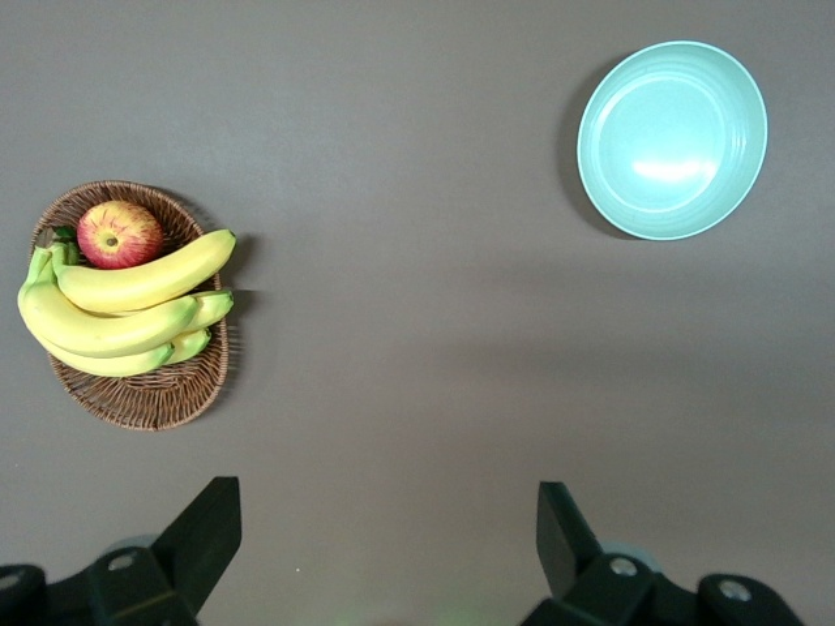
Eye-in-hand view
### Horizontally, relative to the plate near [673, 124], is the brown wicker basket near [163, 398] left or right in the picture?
left

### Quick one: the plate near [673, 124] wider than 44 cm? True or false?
false

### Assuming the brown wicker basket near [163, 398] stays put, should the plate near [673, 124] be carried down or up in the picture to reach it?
down

